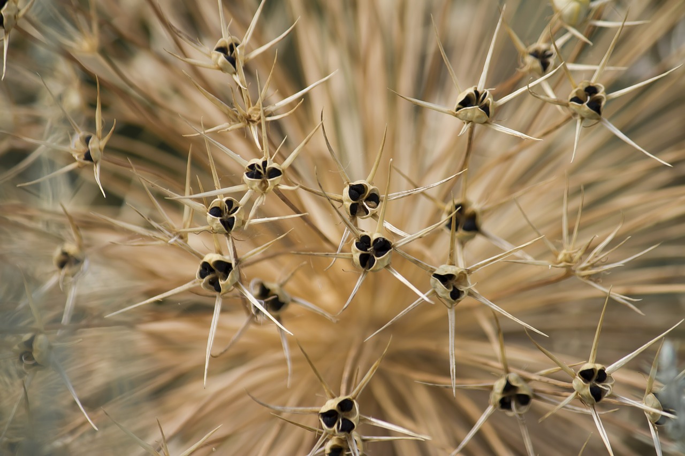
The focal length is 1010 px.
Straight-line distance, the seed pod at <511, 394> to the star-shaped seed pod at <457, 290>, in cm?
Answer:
around 2.6 cm
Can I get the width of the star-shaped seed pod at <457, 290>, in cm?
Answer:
around 3.4 cm
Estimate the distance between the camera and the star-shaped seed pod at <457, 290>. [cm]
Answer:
around 19.4 cm
